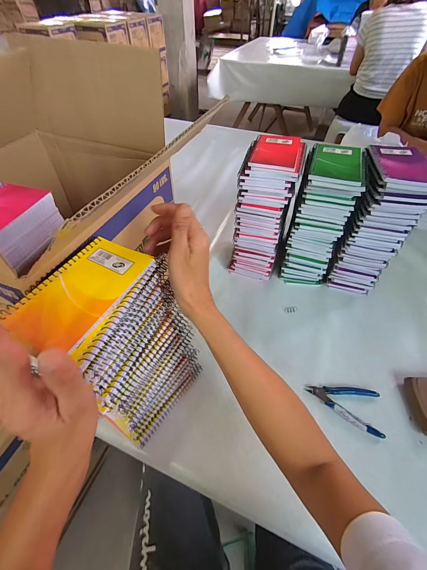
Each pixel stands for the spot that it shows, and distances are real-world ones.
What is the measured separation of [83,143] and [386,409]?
2.336ft

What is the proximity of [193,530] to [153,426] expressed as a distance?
0.246 m

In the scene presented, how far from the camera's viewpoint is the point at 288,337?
56.1 centimetres

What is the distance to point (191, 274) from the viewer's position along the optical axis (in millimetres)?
290

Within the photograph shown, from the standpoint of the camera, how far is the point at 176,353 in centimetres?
42.6

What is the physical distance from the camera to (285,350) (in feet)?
1.787

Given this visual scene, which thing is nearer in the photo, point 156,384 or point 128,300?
point 128,300

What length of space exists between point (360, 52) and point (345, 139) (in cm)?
129.6

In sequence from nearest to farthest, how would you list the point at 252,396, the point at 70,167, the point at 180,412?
the point at 252,396 < the point at 180,412 < the point at 70,167

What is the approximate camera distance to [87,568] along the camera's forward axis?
0.983m

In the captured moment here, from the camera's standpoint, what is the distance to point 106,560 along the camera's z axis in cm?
102.6

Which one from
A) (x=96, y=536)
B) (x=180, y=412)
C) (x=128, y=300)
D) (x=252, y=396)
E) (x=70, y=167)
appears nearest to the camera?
(x=128, y=300)

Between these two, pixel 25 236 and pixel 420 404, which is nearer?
pixel 25 236

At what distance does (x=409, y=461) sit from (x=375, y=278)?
32.4cm

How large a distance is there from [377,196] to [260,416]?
395 mm

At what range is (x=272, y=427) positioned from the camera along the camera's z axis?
0.299m

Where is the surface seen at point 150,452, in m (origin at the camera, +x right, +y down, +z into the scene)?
(-0.097, 0.256, 0.422)

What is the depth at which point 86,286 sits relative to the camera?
0.268 meters

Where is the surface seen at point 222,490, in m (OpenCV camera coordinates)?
(0.013, 0.298, 0.402)

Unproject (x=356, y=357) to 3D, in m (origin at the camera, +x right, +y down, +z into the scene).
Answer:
(0.280, 0.141, 0.528)

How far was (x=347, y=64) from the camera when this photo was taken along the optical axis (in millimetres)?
2026

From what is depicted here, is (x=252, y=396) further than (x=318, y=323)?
No

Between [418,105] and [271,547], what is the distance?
1.567 m
